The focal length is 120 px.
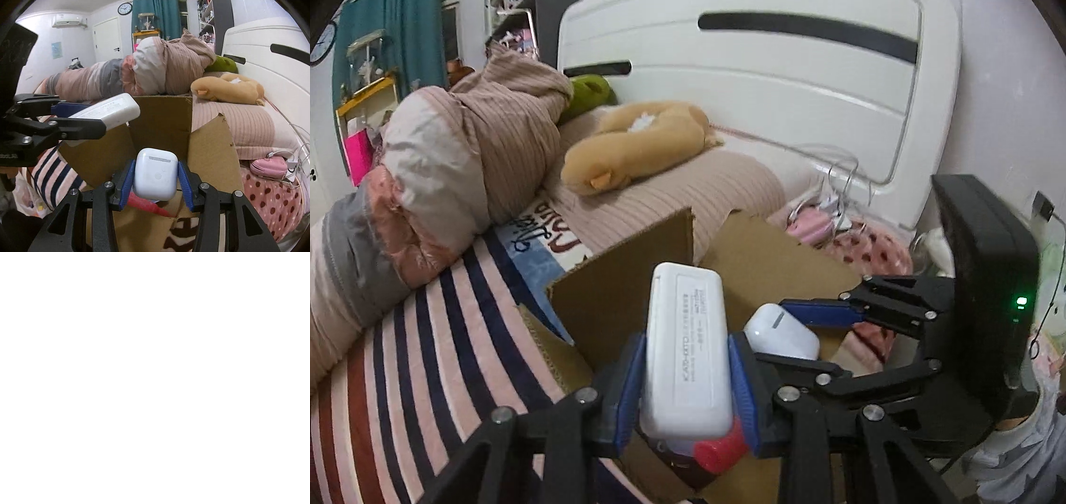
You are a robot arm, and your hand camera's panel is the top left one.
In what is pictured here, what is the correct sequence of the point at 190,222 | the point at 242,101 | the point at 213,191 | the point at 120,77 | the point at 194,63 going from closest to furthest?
the point at 213,191
the point at 190,222
the point at 242,101
the point at 194,63
the point at 120,77

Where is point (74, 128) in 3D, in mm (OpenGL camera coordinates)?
(-64, 4, -81)

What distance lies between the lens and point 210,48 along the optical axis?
1.041 metres

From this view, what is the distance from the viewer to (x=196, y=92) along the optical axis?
1.361 ft

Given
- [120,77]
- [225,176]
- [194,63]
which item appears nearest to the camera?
[225,176]

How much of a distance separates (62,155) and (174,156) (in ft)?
0.444

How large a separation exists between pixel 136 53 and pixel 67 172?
0.635m

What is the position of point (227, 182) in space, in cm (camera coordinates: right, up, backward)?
(6.6, -4.6, -8.7)

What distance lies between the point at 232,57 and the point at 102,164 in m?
1.219

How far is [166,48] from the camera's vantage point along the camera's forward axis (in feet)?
1.594

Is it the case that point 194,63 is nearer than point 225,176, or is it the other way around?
point 225,176

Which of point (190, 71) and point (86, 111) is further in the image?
point (190, 71)

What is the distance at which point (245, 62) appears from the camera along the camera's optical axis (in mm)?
549

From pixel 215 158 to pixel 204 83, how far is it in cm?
36.3

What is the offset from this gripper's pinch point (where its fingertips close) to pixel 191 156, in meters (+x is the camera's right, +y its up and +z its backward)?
(0.051, 0.002, -0.033)

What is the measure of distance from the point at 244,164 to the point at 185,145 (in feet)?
0.632

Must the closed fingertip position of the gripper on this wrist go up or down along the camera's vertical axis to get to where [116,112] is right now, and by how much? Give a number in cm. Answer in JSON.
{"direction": "up", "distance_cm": 5.5}

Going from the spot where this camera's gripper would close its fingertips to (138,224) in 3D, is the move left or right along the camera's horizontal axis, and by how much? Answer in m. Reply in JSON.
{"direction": "left", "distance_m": 0.019}

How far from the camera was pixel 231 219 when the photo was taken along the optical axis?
4.6 cm

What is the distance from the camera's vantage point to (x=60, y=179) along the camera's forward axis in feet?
0.819

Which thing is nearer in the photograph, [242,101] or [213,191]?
[213,191]

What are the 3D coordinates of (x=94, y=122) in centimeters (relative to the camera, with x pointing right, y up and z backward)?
(-5.0, 0.8, -9.2)

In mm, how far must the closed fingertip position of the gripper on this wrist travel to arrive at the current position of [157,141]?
124

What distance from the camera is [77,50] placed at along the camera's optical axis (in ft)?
6.697

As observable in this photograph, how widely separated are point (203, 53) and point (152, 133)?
0.572 metres

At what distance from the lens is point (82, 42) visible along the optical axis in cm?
204.1

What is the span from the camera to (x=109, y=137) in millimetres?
206
